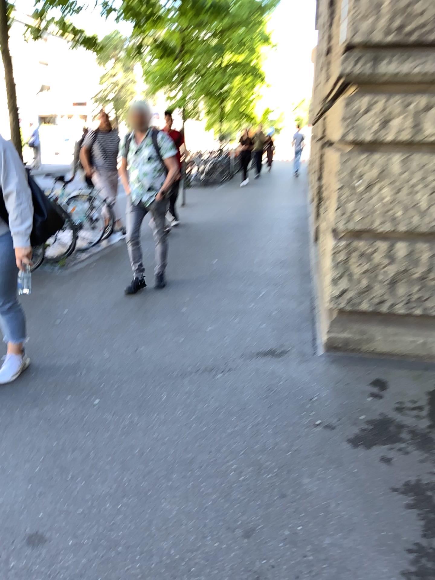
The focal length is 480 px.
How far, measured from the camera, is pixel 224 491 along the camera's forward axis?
1920 mm

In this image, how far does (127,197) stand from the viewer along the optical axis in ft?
14.0

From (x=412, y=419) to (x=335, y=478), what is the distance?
2.11ft

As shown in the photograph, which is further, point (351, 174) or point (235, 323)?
point (235, 323)

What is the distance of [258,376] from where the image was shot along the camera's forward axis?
2807 millimetres

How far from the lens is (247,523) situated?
1.77 m

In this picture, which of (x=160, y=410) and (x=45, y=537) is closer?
(x=45, y=537)

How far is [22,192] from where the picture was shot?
7.74ft

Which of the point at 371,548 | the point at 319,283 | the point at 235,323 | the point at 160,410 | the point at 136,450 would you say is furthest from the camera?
the point at 235,323

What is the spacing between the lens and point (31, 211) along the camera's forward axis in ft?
8.03

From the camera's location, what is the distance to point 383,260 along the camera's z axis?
2.92m

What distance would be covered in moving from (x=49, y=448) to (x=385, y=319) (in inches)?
82.7

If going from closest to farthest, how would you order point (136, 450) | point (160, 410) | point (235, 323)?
point (136, 450) < point (160, 410) < point (235, 323)

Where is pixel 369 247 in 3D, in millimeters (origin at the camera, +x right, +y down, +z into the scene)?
(913, -250, 2918)

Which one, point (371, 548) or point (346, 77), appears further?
point (346, 77)

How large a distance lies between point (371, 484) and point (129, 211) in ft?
10.2

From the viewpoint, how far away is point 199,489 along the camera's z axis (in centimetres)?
193

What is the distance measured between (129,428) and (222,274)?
2685 millimetres

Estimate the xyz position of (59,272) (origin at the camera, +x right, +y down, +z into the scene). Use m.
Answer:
(-1.63, -0.17, 4.94)

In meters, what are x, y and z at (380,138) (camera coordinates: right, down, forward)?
(0.92, -0.85, 2.73)

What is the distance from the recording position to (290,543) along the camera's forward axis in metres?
1.69

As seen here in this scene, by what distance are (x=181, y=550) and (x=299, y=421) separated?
0.93m

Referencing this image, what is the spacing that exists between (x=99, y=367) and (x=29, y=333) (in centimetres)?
78
